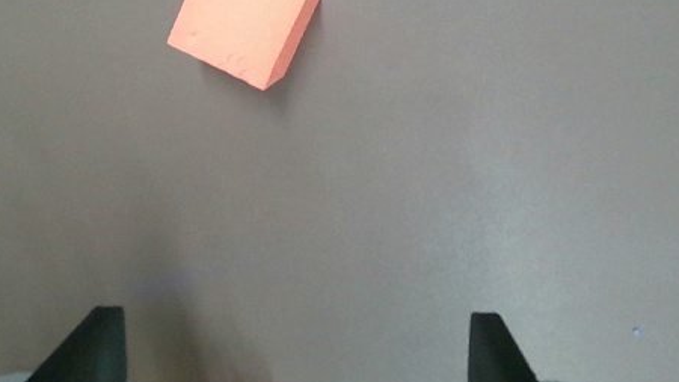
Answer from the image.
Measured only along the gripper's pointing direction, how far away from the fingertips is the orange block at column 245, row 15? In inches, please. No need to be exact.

7

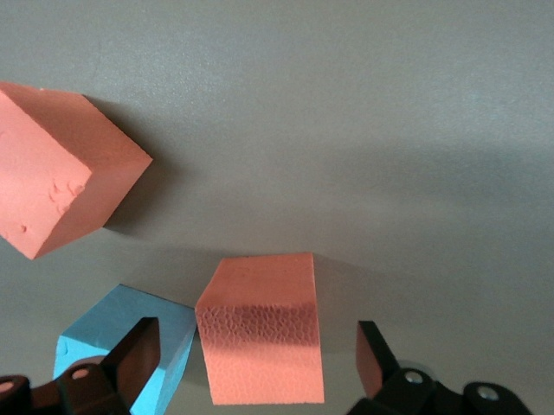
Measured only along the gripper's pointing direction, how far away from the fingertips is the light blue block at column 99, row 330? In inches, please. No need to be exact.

1

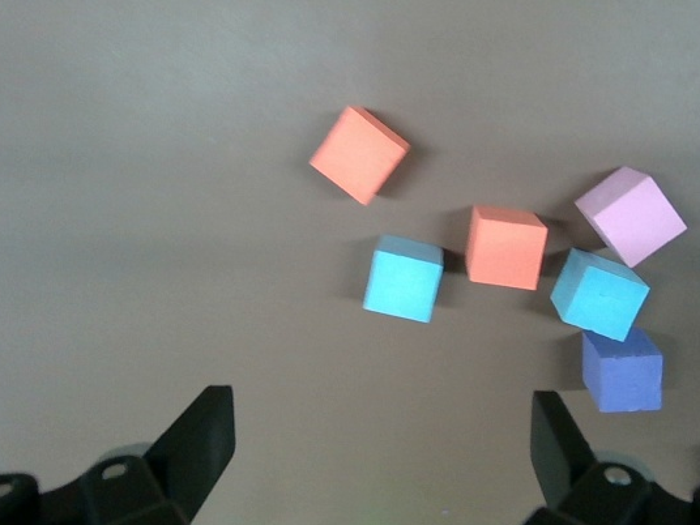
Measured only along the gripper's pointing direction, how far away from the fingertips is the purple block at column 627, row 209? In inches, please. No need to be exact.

11

